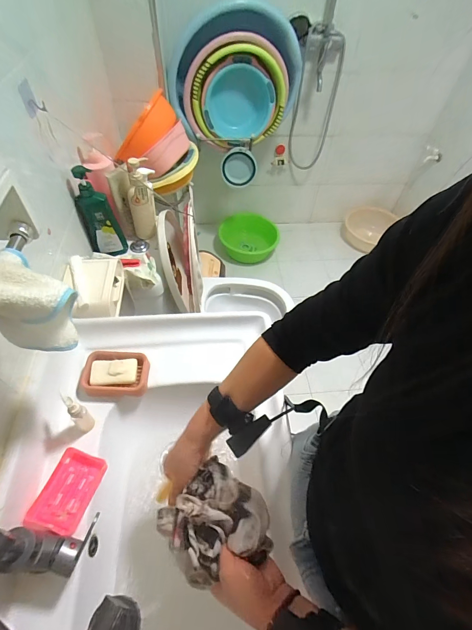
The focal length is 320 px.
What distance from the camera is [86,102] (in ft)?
4.492

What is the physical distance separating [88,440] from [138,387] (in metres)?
0.129

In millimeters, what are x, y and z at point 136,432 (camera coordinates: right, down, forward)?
(-210, 247, 668)

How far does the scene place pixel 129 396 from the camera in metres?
0.649

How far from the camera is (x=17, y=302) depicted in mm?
346

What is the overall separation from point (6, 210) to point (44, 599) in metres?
0.556

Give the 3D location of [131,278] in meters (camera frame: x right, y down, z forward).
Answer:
(-0.290, -0.101, 0.881)

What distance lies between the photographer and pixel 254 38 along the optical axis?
1.421 m

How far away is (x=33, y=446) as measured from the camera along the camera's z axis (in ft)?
1.786

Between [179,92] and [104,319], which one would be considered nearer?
[104,319]

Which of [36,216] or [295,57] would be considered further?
[295,57]

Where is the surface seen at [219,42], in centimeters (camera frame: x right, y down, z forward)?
(-6.9, -113.5, 132.2)

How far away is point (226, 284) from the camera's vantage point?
1.440 metres

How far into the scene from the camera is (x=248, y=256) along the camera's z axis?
6.754 feet

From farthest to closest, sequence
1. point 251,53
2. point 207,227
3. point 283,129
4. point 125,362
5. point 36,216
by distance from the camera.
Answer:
point 207,227
point 283,129
point 251,53
point 36,216
point 125,362

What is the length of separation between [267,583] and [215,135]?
182.1 centimetres

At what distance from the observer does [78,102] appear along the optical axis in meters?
1.384

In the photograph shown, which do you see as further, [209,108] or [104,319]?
[209,108]

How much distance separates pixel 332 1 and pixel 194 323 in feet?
6.732

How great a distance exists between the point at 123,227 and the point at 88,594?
91.7cm

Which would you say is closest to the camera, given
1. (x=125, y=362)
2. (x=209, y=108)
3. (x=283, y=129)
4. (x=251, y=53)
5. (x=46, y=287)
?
(x=46, y=287)

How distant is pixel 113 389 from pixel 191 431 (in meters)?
0.252

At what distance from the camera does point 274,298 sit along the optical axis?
150.1cm
